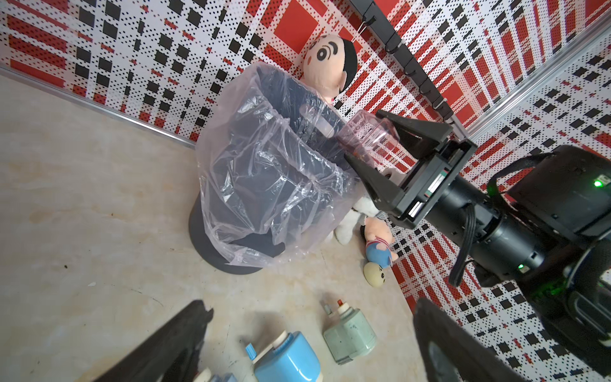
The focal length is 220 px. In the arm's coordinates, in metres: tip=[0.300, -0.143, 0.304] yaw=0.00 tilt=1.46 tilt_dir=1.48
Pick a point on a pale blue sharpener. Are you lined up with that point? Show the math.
Pale blue sharpener: at (287, 361)
Going straight down, the gripper lands: below the picture
Offset right in the picture ~ 0.131 m
Offset up in the picture ~ 0.063 m
Picture right, in the arm's axes = (cos(yaw), sin(yaw)) = (cos(0.00), sin(0.00)) = (1.000, 0.000)
Picture up, in the arm's axes = (-sin(yaw), cos(yaw)) = (0.000, 1.000)
Move = offset right * picture right + offset up * picture up = 0.131 * (1.000, 0.000) + 0.063 * (0.000, 1.000) = (0.131, 0.063) m
New position = tip + move = (0.300, -0.143) + (0.131, 0.063) = (0.431, -0.080) m
Distance to move = sqrt(0.131**2 + 0.063**2) = 0.145 m
Lined up (within 0.02 m)? 0.145 >= 0.02, so no
